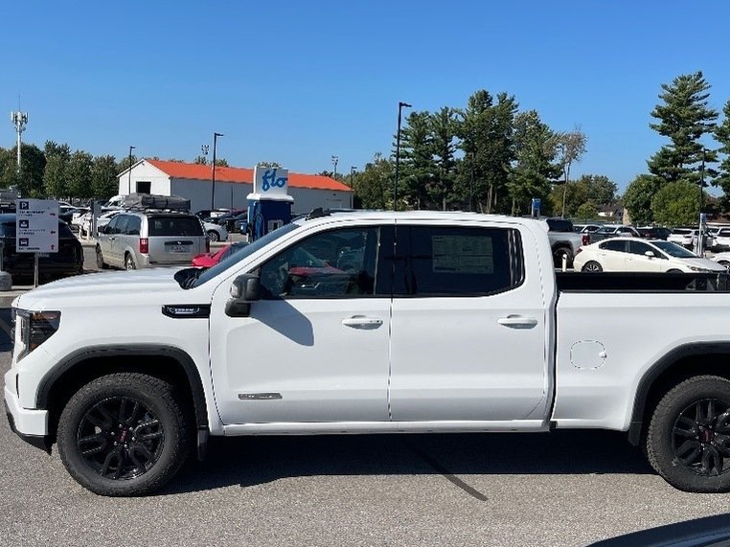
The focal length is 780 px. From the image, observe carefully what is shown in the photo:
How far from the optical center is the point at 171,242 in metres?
19.3

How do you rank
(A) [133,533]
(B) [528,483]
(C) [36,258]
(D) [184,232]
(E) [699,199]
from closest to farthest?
(A) [133,533], (B) [528,483], (C) [36,258], (D) [184,232], (E) [699,199]

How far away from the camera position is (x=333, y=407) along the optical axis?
16.3ft

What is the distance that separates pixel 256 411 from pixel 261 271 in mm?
884

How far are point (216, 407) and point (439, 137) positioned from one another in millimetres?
71705

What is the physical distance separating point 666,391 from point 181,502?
324 cm

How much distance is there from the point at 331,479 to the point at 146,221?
588 inches

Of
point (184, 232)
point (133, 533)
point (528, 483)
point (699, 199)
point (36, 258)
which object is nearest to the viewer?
point (133, 533)

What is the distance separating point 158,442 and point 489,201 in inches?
2936

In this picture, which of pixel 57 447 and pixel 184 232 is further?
pixel 184 232

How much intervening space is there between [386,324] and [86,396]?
6.26 feet

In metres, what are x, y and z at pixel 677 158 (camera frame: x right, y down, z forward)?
(29.53, -10.85, 72.43)

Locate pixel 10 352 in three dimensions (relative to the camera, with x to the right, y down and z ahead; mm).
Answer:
(-4347, 959, 9834)

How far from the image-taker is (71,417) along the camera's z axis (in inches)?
195

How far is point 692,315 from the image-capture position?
5045mm

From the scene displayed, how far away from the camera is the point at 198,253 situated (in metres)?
19.8

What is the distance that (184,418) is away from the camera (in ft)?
16.5

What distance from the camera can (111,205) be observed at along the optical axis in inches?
2098

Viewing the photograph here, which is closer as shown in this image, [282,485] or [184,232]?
[282,485]

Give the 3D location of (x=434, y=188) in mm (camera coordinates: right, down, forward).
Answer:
(6757, -8289, 75637)

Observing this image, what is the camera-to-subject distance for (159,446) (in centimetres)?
502

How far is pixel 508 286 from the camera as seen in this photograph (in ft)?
16.7

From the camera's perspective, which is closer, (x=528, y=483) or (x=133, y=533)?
(x=133, y=533)
